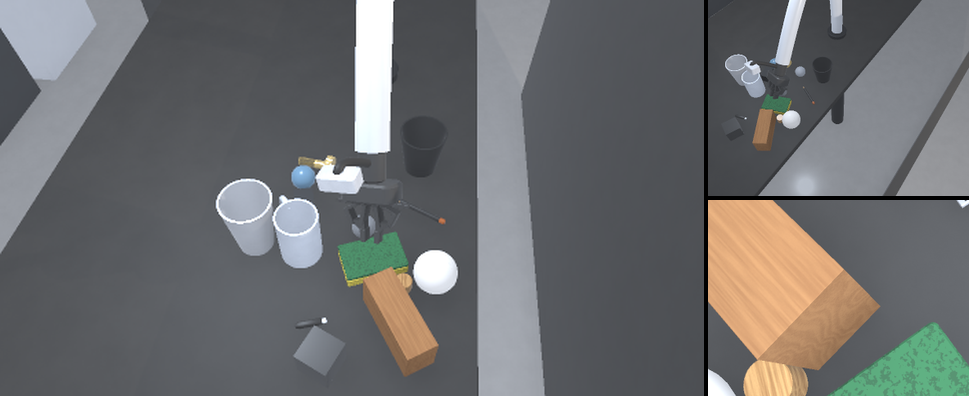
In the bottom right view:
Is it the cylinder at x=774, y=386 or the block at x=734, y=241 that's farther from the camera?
The cylinder
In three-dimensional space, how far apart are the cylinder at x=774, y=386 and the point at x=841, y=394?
36 mm
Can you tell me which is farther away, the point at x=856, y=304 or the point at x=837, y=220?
The point at x=837, y=220
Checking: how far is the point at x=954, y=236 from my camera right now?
211 mm
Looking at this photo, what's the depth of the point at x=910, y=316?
209 mm
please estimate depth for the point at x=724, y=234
172 mm
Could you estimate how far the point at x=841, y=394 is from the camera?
185 mm
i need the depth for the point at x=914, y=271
214 mm
